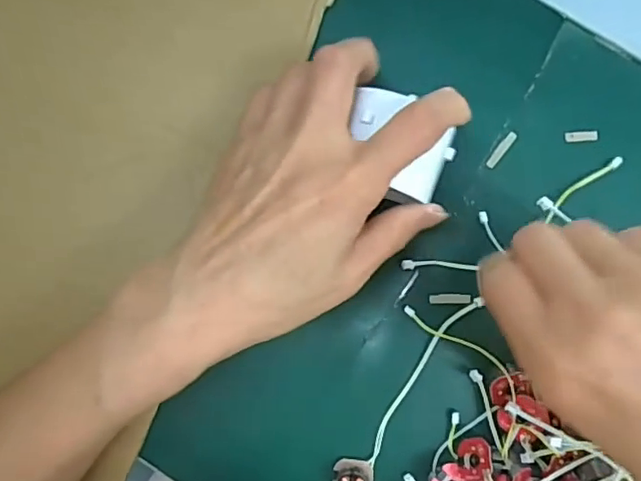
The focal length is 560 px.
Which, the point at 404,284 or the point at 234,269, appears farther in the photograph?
the point at 404,284

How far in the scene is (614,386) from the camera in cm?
16.6

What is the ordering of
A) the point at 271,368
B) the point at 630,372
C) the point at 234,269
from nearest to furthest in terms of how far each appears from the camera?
1. the point at 630,372
2. the point at 234,269
3. the point at 271,368

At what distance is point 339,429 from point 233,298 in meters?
0.110

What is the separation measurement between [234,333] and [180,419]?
0.090 m

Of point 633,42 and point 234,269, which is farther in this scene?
point 633,42

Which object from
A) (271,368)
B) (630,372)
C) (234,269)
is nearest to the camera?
(630,372)

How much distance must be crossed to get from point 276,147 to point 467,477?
0.174 metres

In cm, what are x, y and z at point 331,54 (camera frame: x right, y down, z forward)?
(0.4, -7.0, 21.3)

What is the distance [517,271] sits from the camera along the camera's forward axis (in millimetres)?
205

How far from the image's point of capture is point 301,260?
20.5 cm

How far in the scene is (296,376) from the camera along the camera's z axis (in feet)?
0.889

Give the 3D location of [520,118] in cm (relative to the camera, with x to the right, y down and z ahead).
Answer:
(9.5, -5.8, 27.2)

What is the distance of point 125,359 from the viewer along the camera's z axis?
0.207 meters

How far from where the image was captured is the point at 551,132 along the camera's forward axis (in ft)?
0.892

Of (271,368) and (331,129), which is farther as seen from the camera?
(271,368)

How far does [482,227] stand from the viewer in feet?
0.888

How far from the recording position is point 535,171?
270mm

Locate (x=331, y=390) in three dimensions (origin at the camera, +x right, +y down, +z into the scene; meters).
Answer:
(0.005, 0.074, 0.274)

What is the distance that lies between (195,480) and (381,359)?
112 mm

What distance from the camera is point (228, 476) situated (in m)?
0.274

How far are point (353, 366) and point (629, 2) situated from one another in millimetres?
216

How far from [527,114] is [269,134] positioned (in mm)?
130
